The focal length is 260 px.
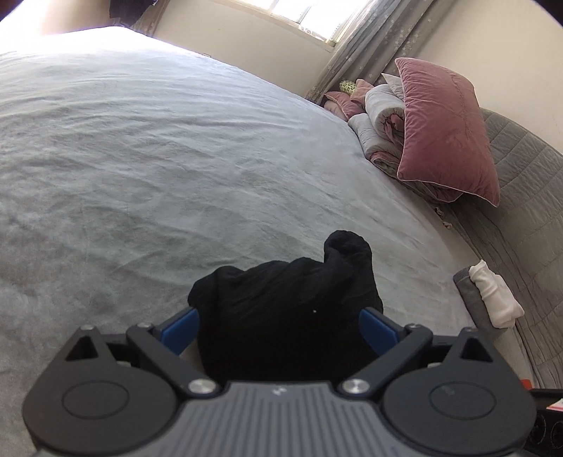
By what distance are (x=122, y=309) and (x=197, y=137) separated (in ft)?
1.053

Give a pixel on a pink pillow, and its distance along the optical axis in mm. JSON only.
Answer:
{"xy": [447, 130], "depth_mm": 686}

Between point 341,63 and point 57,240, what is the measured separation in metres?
2.387

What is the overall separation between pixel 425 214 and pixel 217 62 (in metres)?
1.203

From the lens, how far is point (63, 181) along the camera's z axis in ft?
0.641

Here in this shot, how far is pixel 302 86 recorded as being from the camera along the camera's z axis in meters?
2.042

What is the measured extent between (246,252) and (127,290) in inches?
4.97

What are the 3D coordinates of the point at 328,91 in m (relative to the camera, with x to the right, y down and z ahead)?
(0.427, -1.367, 1.990)

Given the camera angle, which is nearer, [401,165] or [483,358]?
[483,358]

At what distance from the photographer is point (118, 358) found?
0.079 m

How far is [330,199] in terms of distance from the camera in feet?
1.548

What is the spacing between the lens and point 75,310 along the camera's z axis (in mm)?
138

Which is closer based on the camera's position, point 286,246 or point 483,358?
point 483,358

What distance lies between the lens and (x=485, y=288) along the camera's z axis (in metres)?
0.450

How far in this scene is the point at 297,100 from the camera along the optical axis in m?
1.149

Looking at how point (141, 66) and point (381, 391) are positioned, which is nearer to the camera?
point (381, 391)

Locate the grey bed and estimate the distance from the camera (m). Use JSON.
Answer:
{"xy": [148, 169], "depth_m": 0.277}

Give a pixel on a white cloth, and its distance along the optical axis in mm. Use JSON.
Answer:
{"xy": [493, 294], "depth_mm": 430}

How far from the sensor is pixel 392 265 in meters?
0.415

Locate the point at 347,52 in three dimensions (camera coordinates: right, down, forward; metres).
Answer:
(0.581, -1.668, 1.735)
